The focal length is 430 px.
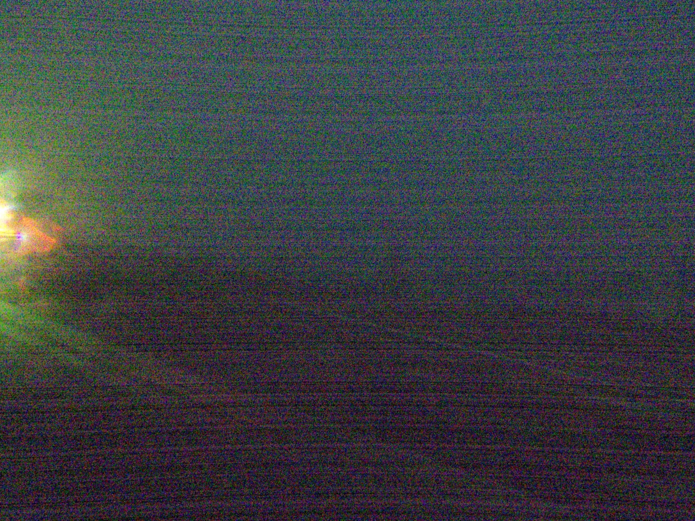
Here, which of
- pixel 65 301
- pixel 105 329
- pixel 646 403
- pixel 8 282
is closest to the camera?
pixel 646 403

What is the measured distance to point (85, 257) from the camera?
71.3 feet

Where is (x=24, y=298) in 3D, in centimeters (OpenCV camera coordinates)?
(-893, 101, 1218)

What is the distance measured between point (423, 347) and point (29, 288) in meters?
12.4

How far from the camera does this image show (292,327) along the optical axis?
9.68 meters

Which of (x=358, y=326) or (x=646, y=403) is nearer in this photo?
(x=646, y=403)

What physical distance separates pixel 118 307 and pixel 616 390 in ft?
37.9

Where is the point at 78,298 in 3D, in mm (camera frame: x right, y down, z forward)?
(-7258, 996, 11827)

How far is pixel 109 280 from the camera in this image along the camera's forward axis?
14194mm

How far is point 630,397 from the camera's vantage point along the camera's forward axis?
7.02 metres

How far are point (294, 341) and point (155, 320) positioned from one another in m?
3.11

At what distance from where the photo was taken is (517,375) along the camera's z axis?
7.58 m

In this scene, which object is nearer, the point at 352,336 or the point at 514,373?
the point at 514,373

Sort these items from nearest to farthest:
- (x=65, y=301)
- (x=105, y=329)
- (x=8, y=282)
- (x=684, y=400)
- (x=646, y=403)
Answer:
(x=646, y=403) < (x=684, y=400) < (x=105, y=329) < (x=65, y=301) < (x=8, y=282)

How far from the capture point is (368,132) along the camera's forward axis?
4.93 feet

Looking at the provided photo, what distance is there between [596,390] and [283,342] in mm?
5967

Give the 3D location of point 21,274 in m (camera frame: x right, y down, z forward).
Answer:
(-11.98, 0.51, 16.25)

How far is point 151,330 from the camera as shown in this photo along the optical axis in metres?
8.70

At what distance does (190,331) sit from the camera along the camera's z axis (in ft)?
30.6

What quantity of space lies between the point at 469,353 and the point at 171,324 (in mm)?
6550

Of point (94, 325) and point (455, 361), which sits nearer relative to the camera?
point (455, 361)

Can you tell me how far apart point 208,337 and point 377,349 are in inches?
145

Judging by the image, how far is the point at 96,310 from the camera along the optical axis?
432 inches
